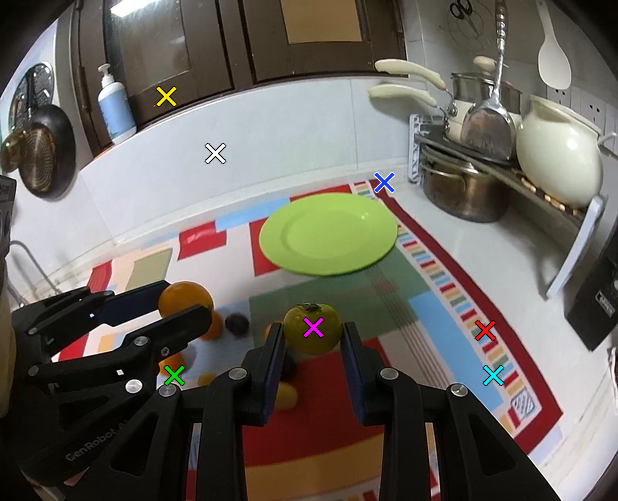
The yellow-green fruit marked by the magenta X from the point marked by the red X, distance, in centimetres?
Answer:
Best guess: 23.6 cm.
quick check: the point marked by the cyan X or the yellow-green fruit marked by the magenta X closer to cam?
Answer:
It's the yellow-green fruit marked by the magenta X.
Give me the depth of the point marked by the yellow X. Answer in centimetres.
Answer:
32.1 cm or so.
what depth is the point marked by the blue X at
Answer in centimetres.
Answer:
Approximately 49.4 cm.
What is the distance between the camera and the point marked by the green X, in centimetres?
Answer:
21.8 cm, roughly.
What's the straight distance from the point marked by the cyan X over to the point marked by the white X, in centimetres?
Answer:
About 53.5 cm, straight-line.
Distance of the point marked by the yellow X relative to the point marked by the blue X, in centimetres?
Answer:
Approximately 51.3 cm.
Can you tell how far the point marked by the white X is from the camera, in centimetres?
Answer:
It's 38.2 cm away.
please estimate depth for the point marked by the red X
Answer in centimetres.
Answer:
Roughly 21.7 cm.
